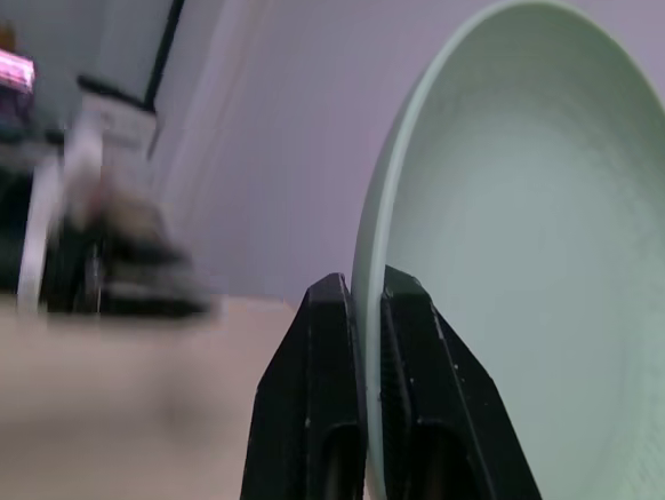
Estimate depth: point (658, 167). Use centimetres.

17.3 cm.

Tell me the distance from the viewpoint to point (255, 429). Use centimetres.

6.0 cm.

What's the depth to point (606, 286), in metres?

0.166 m.

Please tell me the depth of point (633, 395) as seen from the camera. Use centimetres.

16.6 cm.

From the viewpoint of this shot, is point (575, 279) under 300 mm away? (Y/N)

Y.

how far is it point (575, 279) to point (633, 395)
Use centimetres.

5.2 cm.

